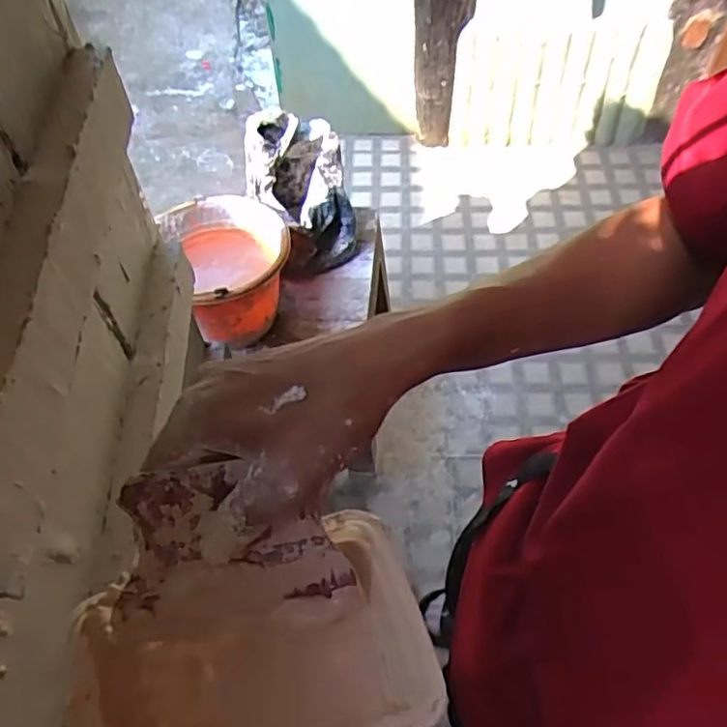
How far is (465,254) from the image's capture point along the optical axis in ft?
6.542

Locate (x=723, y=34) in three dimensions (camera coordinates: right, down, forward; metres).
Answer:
(1.041, -0.952, 1.821)

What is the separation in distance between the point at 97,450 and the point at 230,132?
1.800m

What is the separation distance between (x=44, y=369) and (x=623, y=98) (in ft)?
6.790

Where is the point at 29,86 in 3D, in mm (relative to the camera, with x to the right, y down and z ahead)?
(-282, -234, 532)

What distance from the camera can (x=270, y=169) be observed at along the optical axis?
46.91 inches

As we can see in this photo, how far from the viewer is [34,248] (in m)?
0.476

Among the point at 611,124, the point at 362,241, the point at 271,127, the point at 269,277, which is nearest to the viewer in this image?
the point at 269,277

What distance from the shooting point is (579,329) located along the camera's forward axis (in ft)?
1.179

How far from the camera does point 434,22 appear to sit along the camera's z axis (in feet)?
5.933

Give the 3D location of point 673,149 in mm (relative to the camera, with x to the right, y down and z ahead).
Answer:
(171, -118, 348)

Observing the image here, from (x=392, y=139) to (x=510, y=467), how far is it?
1950mm

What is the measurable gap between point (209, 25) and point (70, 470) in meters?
2.397

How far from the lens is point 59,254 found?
1.581 ft

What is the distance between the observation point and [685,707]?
0.241 metres

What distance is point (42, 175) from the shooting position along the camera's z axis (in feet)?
1.686

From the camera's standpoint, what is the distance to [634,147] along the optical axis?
2.190 m

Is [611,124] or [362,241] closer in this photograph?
[362,241]

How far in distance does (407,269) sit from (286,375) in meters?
1.687

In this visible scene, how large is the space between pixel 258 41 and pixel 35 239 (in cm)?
237.6

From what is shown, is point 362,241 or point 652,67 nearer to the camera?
point 362,241

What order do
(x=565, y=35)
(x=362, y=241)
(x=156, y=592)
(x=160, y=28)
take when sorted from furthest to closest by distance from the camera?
(x=160, y=28) > (x=565, y=35) > (x=362, y=241) > (x=156, y=592)
